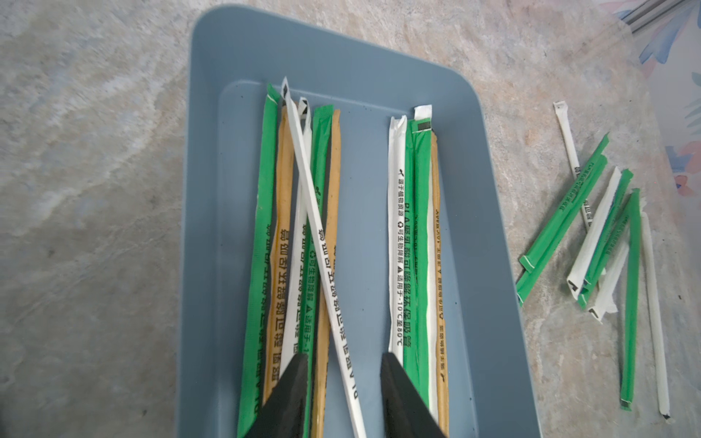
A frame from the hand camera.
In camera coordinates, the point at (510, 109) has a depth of 26.3 centimetres.
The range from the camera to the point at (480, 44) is 26.7 centimetres.
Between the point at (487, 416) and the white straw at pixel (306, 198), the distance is 18.5 centimetres.
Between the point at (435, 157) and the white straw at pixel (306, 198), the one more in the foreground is the white straw at pixel (306, 198).
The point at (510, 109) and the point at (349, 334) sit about 27.3 centimetres from each other.
